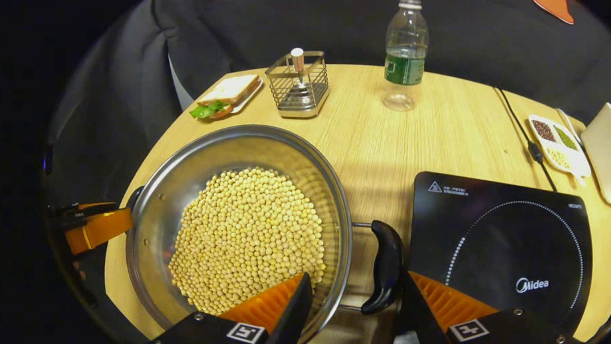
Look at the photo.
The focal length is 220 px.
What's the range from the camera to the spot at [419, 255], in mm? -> 147 millimetres
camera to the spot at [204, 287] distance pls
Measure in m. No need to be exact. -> 0.19 metres
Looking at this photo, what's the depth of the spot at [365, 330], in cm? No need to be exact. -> 15 centimetres
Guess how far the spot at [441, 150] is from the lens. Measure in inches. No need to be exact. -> 10 inches
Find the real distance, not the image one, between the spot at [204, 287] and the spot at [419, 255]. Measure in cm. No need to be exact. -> 23 centimetres
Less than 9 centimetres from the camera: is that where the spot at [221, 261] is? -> no
